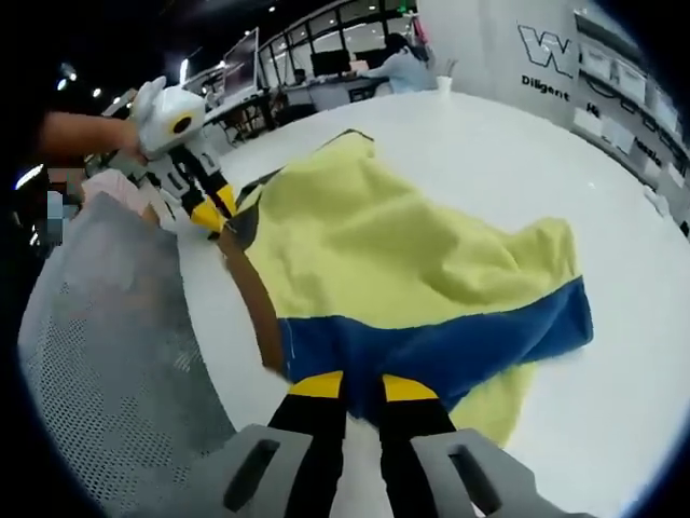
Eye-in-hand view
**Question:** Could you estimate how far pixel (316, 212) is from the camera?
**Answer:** roughly 0.192 m

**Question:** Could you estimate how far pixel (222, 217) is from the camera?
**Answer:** roughly 0.218 m

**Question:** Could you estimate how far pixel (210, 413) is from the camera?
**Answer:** roughly 0.107 m

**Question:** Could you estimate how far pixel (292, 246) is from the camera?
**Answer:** roughly 0.178 m

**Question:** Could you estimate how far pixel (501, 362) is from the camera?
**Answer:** roughly 0.098 m

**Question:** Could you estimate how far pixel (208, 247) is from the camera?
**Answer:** roughly 0.226 m

